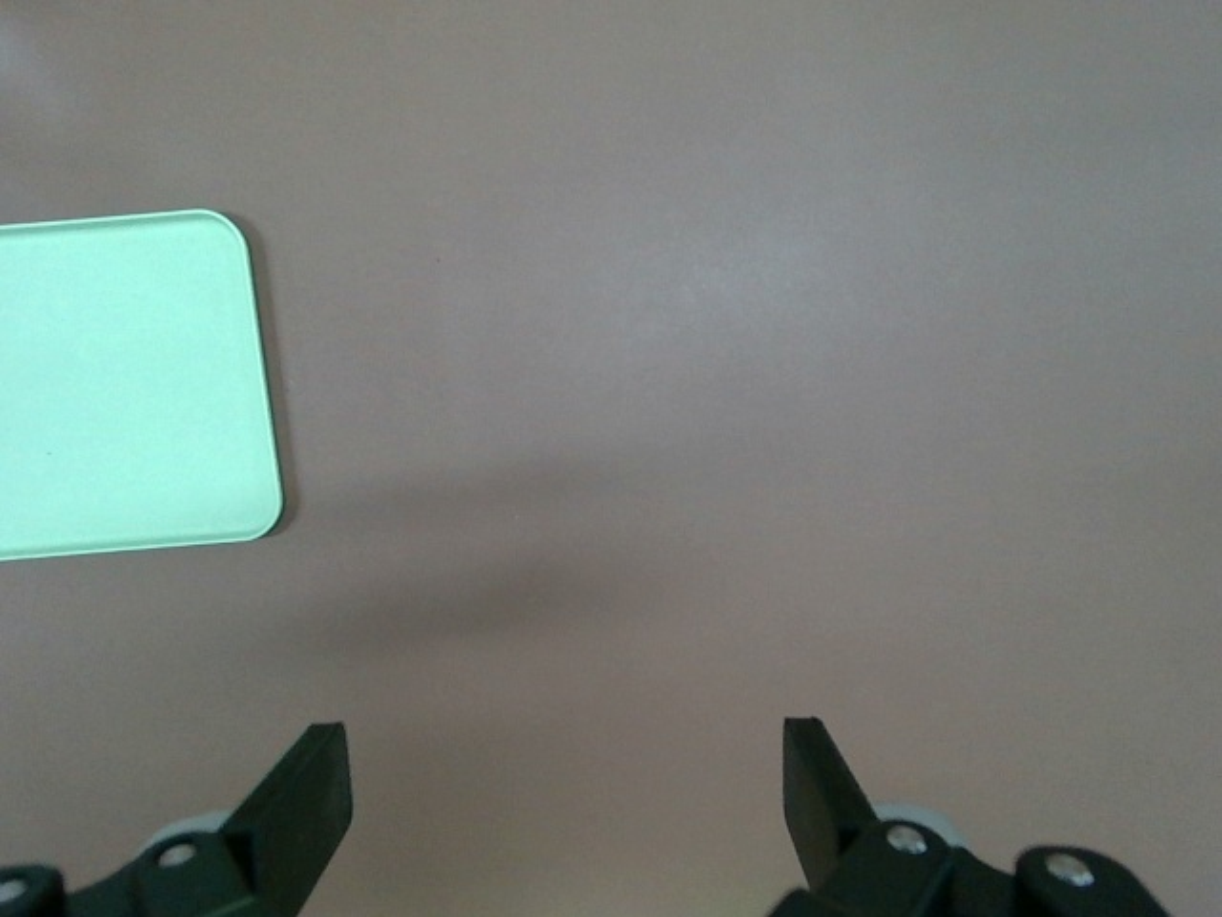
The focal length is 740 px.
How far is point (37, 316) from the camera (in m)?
0.589
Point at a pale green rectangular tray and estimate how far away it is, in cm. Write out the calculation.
Location: (138, 440)
Edges: (115, 218), (142, 548)
Apparent size = √((142 - 115)² + (548 - 218)²) = 331 px
True size ≈ 26.7 cm
Depth = focal length × true size / apparent size = 740 × 26.7 / 331 = 59.7 cm
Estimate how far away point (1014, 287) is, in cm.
58.9
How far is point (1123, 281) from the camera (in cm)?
58.8
